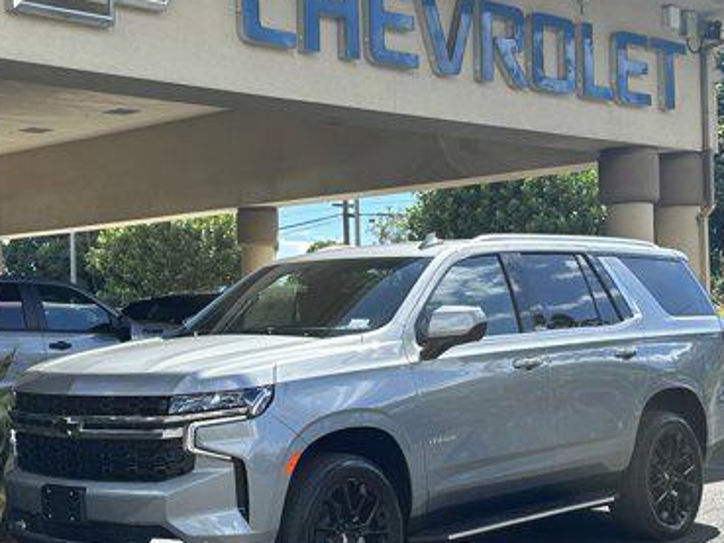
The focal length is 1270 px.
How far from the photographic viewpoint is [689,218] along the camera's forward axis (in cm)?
1681

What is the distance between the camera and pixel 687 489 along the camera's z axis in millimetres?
8346

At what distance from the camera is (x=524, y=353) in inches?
286

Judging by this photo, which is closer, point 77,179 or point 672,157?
point 672,157

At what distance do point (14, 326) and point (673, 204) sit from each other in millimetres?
8821

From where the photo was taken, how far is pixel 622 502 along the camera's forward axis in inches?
314

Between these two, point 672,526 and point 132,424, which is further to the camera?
point 672,526

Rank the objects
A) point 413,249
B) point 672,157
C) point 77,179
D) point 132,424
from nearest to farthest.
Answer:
point 132,424 → point 413,249 → point 672,157 → point 77,179

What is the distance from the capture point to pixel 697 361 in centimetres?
852

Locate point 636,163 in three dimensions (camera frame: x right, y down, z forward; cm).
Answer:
(337, -133, 1583)

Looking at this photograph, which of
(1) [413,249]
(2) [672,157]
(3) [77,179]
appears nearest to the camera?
(1) [413,249]

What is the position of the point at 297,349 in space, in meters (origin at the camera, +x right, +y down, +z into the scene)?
(-0.32, 0.38, 6.19)

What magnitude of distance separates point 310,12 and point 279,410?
647cm

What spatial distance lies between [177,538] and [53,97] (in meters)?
11.4

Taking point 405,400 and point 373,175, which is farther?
point 373,175

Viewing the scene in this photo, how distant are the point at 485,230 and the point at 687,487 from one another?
24.9 meters

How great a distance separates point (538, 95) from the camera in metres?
14.1

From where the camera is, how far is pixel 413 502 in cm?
650

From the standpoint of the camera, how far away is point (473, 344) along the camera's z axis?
6987 mm

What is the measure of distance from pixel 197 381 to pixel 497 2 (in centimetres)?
881

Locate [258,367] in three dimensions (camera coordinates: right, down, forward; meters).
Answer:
(-0.49, 0.45, 5.93)

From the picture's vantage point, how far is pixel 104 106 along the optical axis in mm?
17175

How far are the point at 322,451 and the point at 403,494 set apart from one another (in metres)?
0.61
